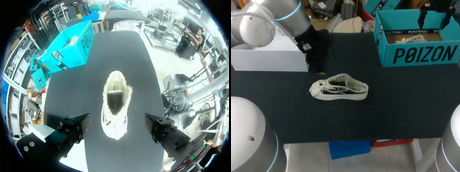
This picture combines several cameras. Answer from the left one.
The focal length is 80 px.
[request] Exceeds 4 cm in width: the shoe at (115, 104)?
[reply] Yes
